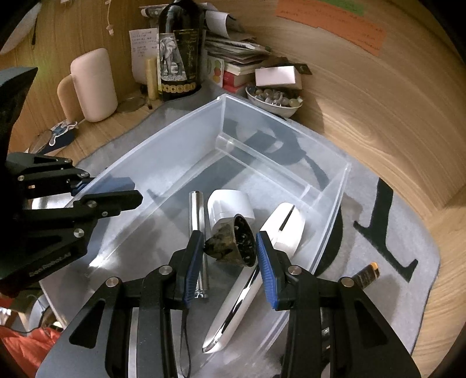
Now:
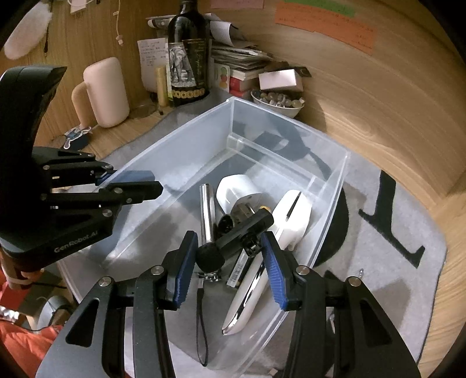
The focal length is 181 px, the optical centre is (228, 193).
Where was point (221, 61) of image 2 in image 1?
[215, 54]
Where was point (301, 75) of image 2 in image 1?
[301, 72]
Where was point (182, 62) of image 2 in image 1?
[172, 55]
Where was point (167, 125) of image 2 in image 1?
[154, 121]
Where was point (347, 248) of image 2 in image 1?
[339, 263]
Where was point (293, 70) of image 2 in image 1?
[292, 67]
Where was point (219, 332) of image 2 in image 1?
[200, 350]
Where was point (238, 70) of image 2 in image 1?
[233, 64]
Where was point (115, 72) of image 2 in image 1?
[103, 64]
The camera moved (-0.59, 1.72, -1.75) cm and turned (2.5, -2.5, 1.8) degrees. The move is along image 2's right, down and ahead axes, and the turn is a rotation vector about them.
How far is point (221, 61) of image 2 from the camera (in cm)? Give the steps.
Match in image 1: (215, 54)
Lens distortion: too large to triangulate
Depth ≈ 27.3 cm
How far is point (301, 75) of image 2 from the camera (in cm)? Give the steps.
Match in image 1: (301, 72)
Lens distortion: too large to triangulate
Depth ≈ 28.9 cm
